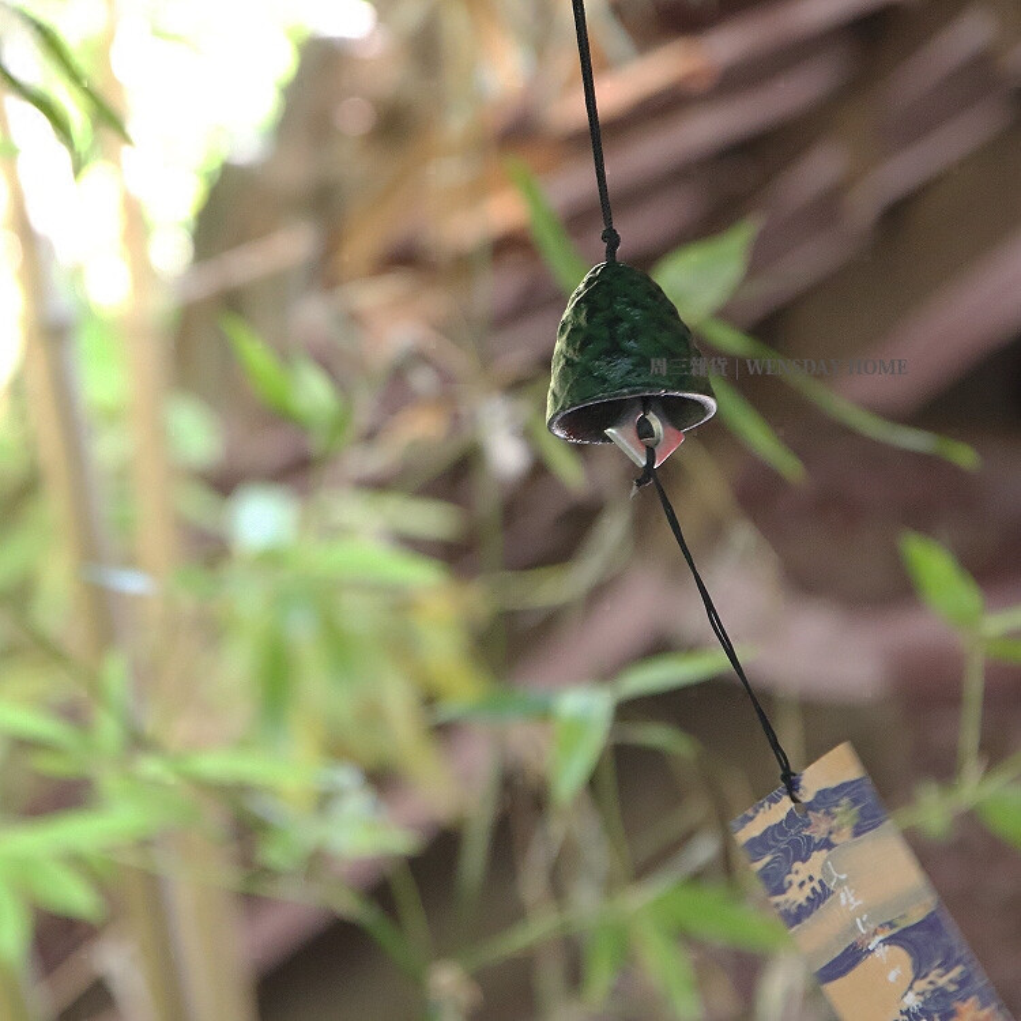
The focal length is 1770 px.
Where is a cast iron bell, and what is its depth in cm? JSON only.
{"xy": [625, 365], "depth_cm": 42.9}
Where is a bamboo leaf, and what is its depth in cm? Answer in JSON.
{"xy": [242, 768], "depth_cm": 75.5}
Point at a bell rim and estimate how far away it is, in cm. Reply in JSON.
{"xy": [625, 395], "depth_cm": 43.2}
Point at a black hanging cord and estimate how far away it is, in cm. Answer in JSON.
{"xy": [719, 624], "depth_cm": 47.1}
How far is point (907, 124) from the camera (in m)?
0.830
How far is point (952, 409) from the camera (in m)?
0.972
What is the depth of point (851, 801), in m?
0.447
